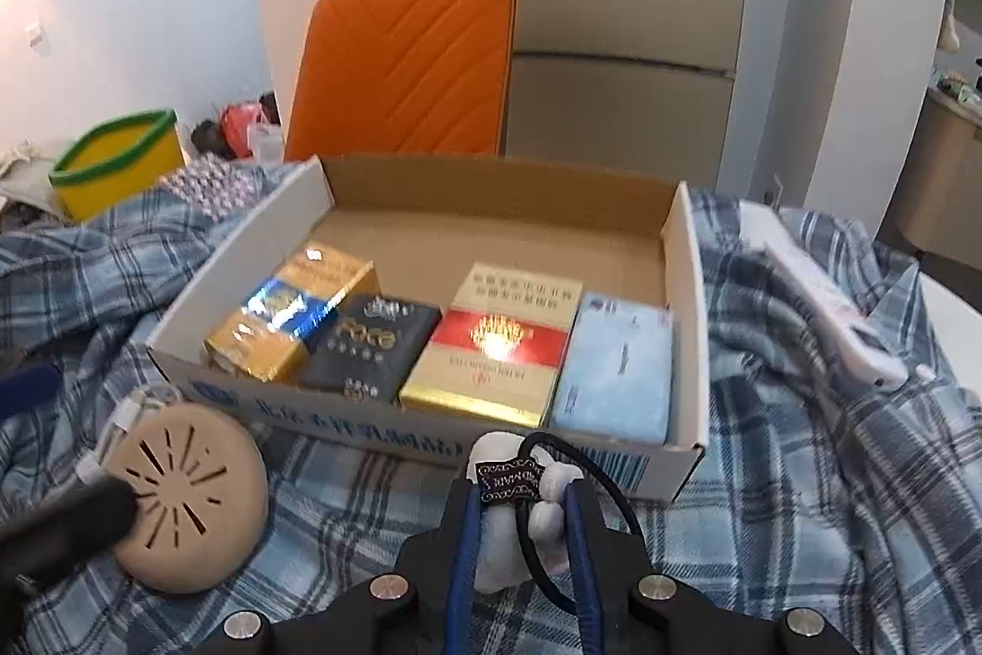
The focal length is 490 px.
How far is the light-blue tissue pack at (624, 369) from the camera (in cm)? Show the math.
Actual size ≈ 4.2 cm
Edge pixels: (566, 359), (670, 377)
Size in pixels = √((670 − 566)² + (377 − 359)²) = 106 px
Distance from the camera = focal length × actual size / size in pixels = 490 × 4.2 / 106 = 19.4 cm
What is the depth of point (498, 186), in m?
0.287
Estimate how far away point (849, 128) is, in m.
0.806
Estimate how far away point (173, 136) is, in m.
0.327
